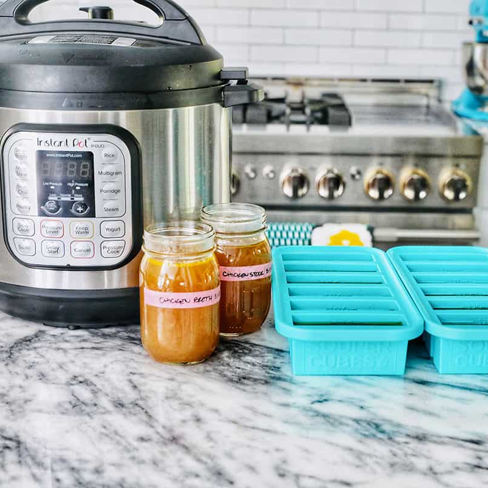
3D distance between the mason jar at (179, 293) and the teal silicone tray at (478, 310)	0.32 m.
the mason jar at (179, 293) span across	0.08 m.
object length the mason jar at (179, 293)	0.15 m.
